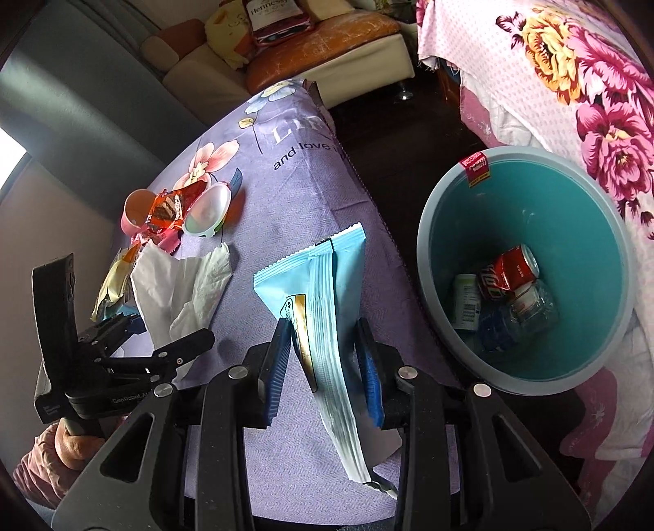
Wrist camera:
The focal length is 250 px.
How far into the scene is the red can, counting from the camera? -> 0.281 metres
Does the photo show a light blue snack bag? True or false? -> true
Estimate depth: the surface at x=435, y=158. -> 0.775 metres
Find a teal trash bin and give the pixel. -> x=433, y=228
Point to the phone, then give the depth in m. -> The camera can't see the phone from here.
